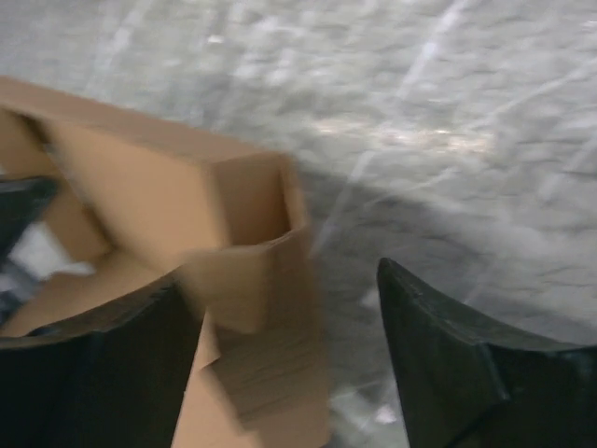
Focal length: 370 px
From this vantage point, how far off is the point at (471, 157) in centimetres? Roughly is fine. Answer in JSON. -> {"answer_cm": 15}
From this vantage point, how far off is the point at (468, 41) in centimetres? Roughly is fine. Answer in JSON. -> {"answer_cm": 15}
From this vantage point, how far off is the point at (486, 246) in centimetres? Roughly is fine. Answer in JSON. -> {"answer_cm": 15}
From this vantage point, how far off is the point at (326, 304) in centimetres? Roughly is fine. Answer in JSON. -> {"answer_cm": 20}
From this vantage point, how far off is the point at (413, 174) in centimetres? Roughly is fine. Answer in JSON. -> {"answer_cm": 17}
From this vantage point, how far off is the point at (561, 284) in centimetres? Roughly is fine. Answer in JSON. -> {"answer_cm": 14}
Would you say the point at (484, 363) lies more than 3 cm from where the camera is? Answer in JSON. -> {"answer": true}
